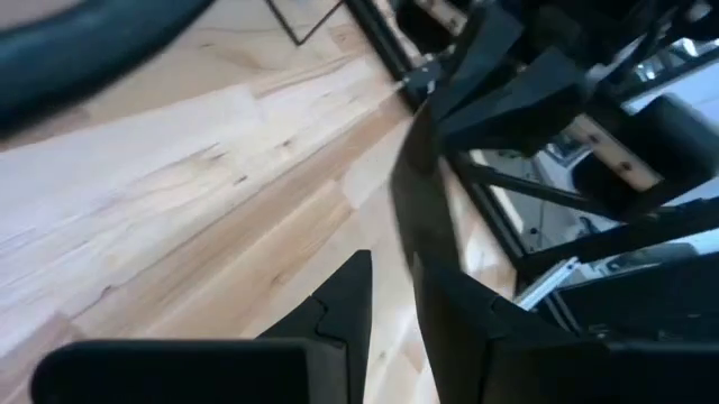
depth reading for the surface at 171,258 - 24.8cm
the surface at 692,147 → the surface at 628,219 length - 4.7cm
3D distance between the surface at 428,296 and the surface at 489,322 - 2.6cm
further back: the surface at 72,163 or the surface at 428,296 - the surface at 72,163
